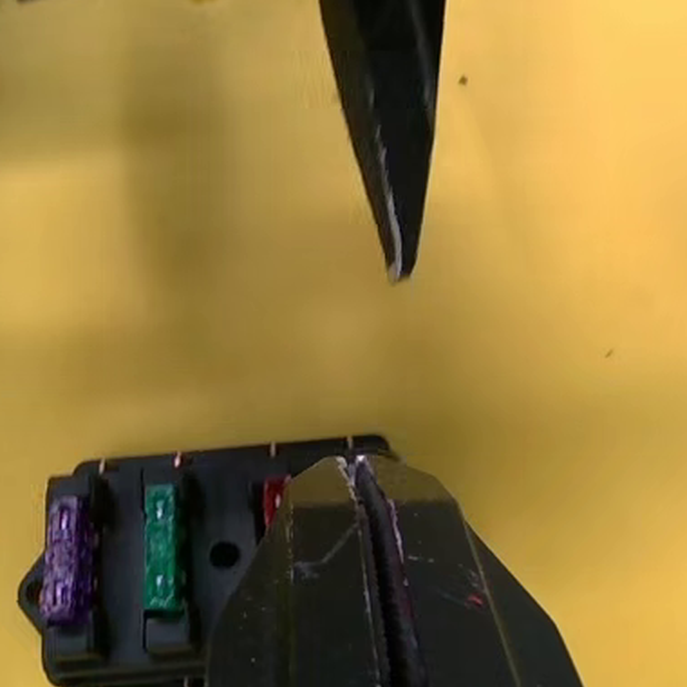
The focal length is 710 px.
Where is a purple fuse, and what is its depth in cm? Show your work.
Location: (67, 563)
Edges: (64, 622), (72, 495)
Span in pixels = √((72 - 64)² + (622 - 495)²) = 127 px
Physical span ≈ 2.2 cm
Distance from the camera = focal length × physical span / span in pixels = 710 × 2.2 / 127 = 12.3 cm
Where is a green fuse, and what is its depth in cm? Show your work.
Location: (165, 581)
Edges: (164, 485), (164, 613)
Span in pixels = 613 - 485 = 128 px
Physical span ≈ 2.3 cm
Distance from the camera = focal length × physical span / span in pixels = 710 × 2.3 / 128 = 12.8 cm
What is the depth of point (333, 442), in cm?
14.1
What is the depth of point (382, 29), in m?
0.103
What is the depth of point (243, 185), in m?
0.171
